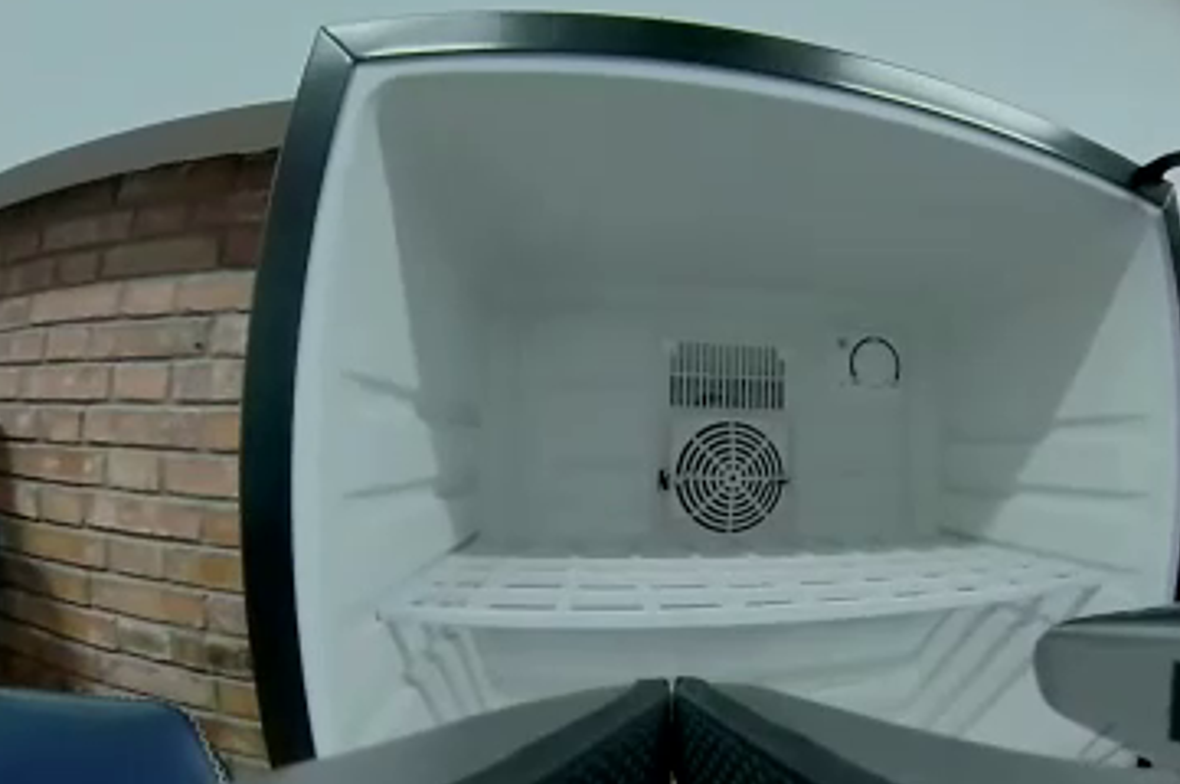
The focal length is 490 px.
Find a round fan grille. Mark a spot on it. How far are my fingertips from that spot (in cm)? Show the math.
Where the fingertips would meet: at (696, 658), depth ≈ 11.0 cm
Round fan grille: at (727, 478), depth ≈ 36.0 cm
Ahead = object depth - fingertip depth = 36.0 - 11.0 = 25.0 cm
Right of the fingertips ≈ 4.0 cm
Down from the fingertips ≈ -1.9 cm
Total distance = √(ahead² + right² + down²) = √(25.0² + 4.0² + (-1.9)²) = 25.4 cm
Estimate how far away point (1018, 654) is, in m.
0.27
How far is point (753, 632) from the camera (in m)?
0.37
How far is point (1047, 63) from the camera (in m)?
0.56
